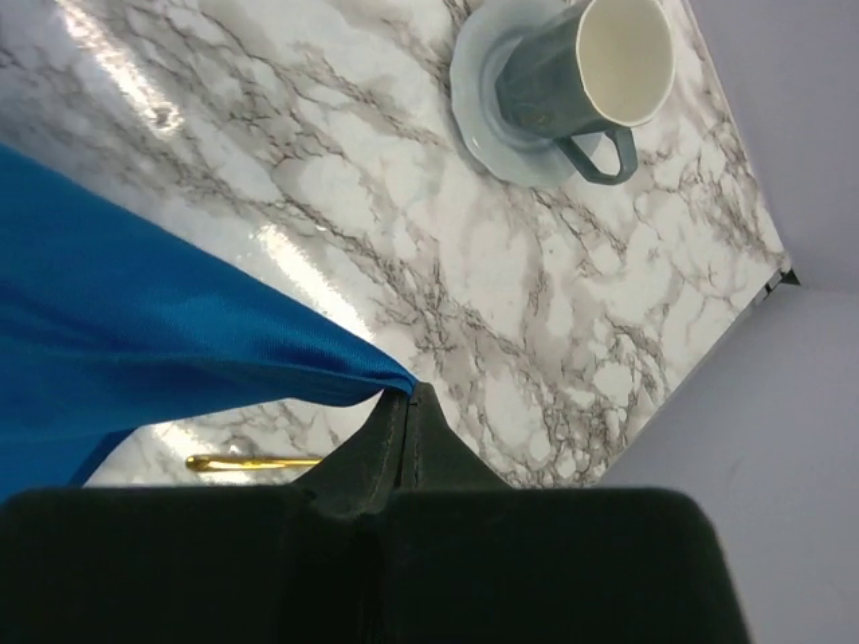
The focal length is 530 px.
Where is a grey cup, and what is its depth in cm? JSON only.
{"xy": [595, 70], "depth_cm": 32.2}
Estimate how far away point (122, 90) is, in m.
0.321
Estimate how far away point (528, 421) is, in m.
0.493
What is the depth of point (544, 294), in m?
0.475
